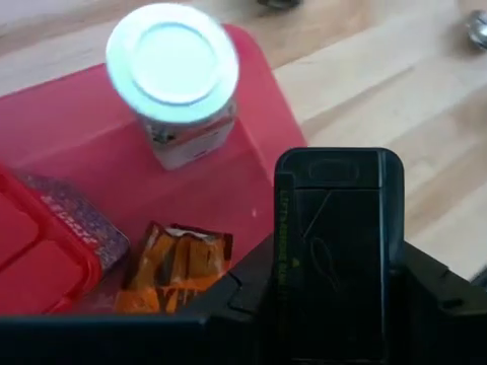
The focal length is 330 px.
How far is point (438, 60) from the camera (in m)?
0.287
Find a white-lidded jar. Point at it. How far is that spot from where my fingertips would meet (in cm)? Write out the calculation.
Where the fingertips would meet: at (324, 242), depth ≈ 11.0 cm
White-lidded jar: at (172, 64), depth ≈ 11.3 cm
Forward = object depth − fingertip depth = 11.3 − 11.0 = 0.3 cm
Right of the fingertips ≈ -5.2 cm
Down from the fingertips ≈ -6.1 cm
Straight-line distance = √(forward² + right² + down²) = √(0.3² + (-5.2)² + (-6.1)²) = 8.0 cm
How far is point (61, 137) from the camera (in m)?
0.195
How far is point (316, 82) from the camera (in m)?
0.249
